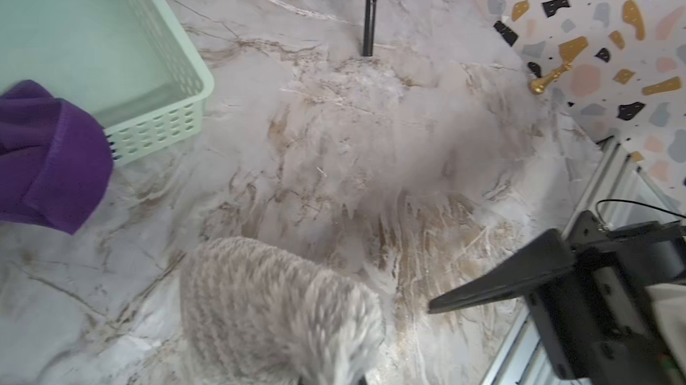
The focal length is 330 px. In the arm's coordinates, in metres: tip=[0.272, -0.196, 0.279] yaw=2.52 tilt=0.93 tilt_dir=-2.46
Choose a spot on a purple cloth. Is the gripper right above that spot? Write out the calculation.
Purple cloth: at (11, 158)
Where the gripper would land: (334, 365)
Error right in the picture: about -0.189 m
Error up in the picture: about 0.121 m
Picture right, in the arm's axes = (cos(yaw), sin(yaw)) = (cos(2.52), sin(2.52)) = (-0.813, 0.582)
Picture up, in the arm's axes = (-sin(yaw), cos(yaw)) = (-0.582, -0.813)
Move = error right * picture right + error up * picture up = -0.189 * (-0.813, 0.582) + 0.121 * (-0.582, -0.813) = (0.083, -0.208) m
Target = tip + move = (0.272, -0.196) + (0.083, -0.208) = (0.355, -0.404) m
Distance to move = sqrt(0.083^2 + (-0.208)^2) = 0.224 m
Lined up (within 0.02 m)? 0.224 >= 0.02, so no
